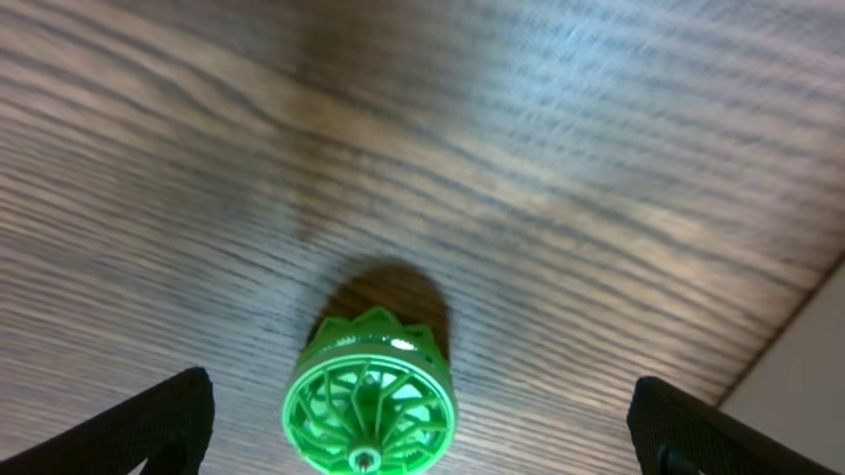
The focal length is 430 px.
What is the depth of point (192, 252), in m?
0.128
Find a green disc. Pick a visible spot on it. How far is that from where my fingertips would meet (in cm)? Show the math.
Where the fingertips would meet: at (420, 391), depth ≈ 9.5 cm
Green disc: at (371, 408), depth ≈ 11.9 cm
Ahead = object depth - fingertip depth = 11.9 - 9.5 = 2.4 cm
Right of the fingertips ≈ -1.4 cm
Down from the fingertips ≈ 1.3 cm
Total distance = sqrt(ahead^2 + right^2 + down^2) = sqrt(2.4^2 + (-1.4)^2 + 1.3^2) = 3.1 cm
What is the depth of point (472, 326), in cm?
13.9
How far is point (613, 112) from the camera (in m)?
0.114
